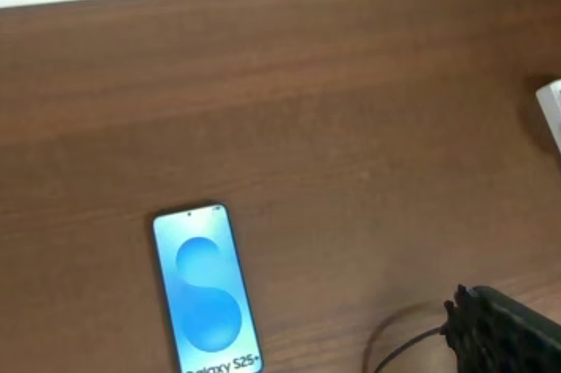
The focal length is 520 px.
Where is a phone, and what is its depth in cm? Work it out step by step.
Location: (195, 242)
Edge pixels: (168, 304), (246, 289)
Size in the image = sqrt((246 - 168)^2 + (304 - 289)^2) = 79 px
Actual size ≈ 7.3 cm
Distance = focal length * actual size / size in the image = 520 * 7.3 / 79 = 48.1 cm
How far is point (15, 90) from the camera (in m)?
0.514
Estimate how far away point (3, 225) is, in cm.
46.9
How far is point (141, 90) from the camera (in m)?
0.541
